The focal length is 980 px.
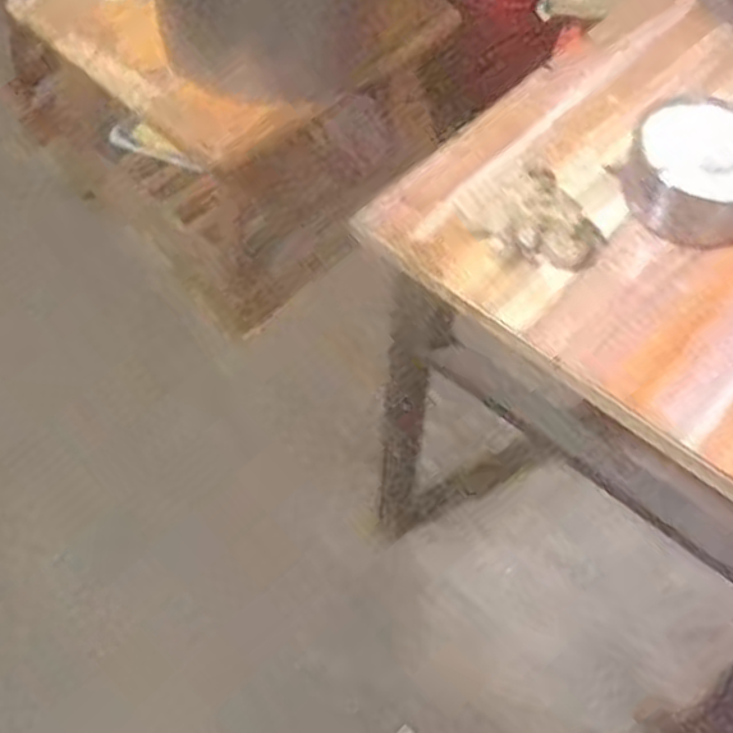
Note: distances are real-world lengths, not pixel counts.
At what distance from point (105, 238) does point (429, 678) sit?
0.923 m

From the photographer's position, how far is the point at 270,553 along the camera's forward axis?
1554 millimetres

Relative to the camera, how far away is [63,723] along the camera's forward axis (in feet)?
4.823

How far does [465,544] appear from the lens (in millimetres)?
1529

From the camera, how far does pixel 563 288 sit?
35.29 inches

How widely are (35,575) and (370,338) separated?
657 mm

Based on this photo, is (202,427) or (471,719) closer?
(471,719)

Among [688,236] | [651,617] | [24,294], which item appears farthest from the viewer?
[24,294]

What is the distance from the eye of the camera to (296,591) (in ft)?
5.062

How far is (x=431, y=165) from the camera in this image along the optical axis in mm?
973

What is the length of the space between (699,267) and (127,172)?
3.914 ft

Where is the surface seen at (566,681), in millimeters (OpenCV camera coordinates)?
(296, 463, 1474)

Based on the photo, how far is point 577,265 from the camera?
0.896m

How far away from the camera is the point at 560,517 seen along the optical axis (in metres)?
1.497

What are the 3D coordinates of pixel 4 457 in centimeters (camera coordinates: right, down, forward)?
(-58.8, 14.5, 164.6)

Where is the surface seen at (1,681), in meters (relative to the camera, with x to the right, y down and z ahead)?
(-0.523, 0.450, 1.478)

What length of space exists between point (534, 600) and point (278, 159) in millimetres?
830

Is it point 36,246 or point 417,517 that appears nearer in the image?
point 417,517

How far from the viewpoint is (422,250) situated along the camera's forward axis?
918mm

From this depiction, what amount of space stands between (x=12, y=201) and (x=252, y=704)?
3.075ft

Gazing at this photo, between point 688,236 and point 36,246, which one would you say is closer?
point 688,236

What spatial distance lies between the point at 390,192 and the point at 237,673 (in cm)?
87.4

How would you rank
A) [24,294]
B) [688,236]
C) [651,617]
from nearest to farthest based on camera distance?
[688,236] → [651,617] → [24,294]
